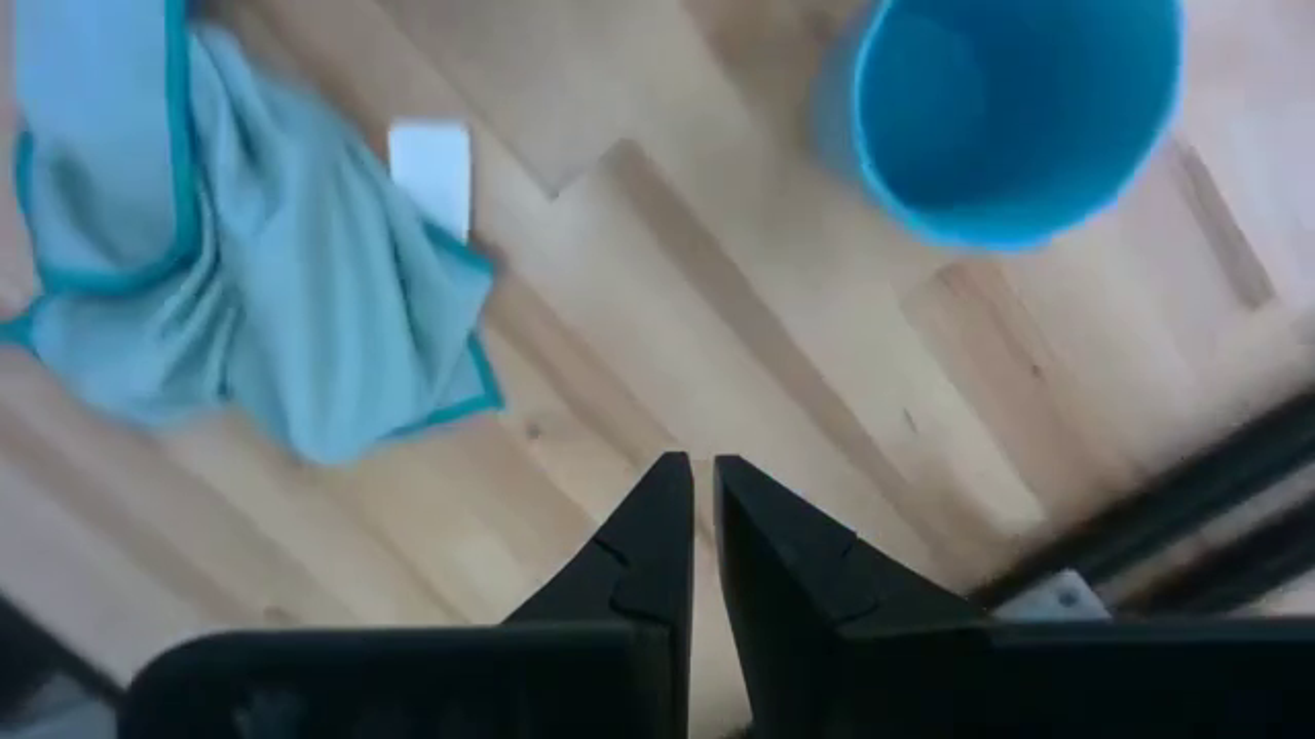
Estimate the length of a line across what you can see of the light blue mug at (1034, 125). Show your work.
Real span ~ 11.6 cm
Edge pixels: (814, 125), (1170, 125)
Apparent span = 1170 - 814 = 356 px
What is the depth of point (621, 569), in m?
0.068
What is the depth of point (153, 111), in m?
0.240
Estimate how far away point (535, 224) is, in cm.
28.7
